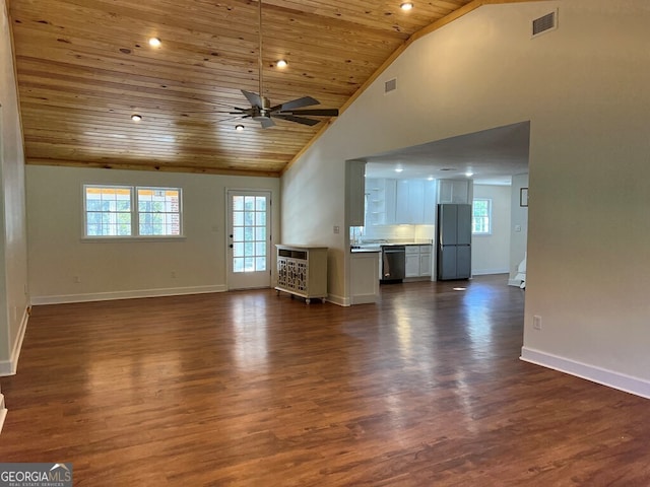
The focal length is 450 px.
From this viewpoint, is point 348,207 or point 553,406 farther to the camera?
point 348,207

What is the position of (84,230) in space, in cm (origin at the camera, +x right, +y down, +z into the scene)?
(-390, -21, 727)

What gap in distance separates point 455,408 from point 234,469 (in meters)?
1.56

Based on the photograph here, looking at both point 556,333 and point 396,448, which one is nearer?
point 396,448

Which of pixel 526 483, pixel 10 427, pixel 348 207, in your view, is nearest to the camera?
pixel 526 483

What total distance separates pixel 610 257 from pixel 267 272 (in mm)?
6369

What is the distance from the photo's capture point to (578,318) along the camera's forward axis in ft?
12.2

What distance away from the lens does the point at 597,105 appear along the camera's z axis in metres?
3.50

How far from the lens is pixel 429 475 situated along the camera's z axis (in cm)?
227

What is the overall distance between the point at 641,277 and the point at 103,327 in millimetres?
5540

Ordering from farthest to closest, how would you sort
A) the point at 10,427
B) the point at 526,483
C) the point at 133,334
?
the point at 133,334 > the point at 10,427 > the point at 526,483

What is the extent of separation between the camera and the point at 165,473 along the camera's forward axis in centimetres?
228

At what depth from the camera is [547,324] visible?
13.0 feet

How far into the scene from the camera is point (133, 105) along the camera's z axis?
5.73 meters

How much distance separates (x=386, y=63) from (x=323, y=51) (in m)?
0.88

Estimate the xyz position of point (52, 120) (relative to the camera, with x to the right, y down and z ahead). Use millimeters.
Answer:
(-3591, -1625, 5898)

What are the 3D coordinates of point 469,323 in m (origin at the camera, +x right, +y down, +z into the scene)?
(1.83, 1.01, 5.67)

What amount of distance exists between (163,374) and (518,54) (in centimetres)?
419

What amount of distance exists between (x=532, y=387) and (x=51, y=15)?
5.36 m

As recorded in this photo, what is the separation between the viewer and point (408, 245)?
373 inches

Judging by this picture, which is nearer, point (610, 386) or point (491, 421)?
point (491, 421)

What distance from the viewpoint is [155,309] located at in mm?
6555

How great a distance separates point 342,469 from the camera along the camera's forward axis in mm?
2314
